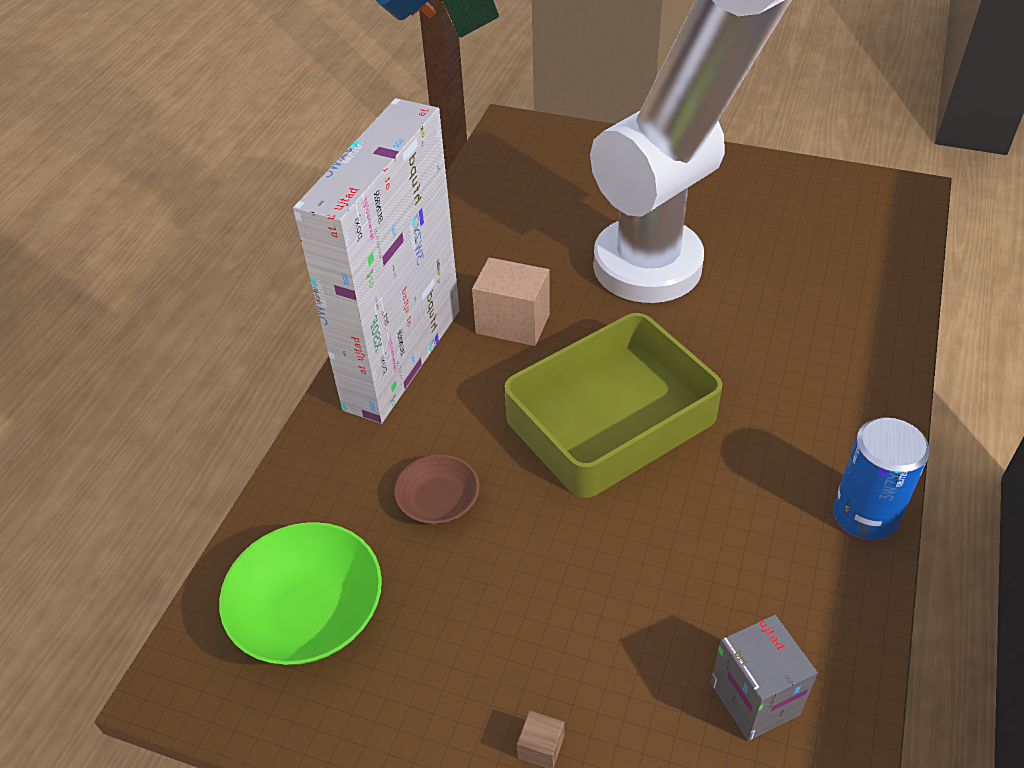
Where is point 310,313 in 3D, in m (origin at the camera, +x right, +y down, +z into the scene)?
(-0.437, -0.153, 2.169)

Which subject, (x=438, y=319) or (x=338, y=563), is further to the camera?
(x=438, y=319)

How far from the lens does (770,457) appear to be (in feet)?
3.578

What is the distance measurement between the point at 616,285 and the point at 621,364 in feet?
0.399

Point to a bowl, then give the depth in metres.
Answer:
(300, 593), 0.992 metres

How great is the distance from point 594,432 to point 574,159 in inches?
20.63

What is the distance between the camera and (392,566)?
3.326 ft

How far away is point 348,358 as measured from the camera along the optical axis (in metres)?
1.077

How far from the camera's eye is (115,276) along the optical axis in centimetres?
227.4

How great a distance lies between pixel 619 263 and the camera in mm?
1262

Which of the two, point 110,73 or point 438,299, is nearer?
point 438,299

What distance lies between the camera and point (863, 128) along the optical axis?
2.564m

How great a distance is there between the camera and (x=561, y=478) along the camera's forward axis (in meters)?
1.072

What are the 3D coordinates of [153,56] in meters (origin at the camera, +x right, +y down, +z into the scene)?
(-1.051, -0.960, 2.935)

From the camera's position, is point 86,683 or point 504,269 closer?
point 504,269

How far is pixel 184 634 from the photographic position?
38.19 inches

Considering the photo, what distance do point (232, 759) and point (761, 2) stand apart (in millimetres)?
814

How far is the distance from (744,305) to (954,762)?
30.62 inches

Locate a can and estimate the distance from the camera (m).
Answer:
[880, 478], 0.940 m
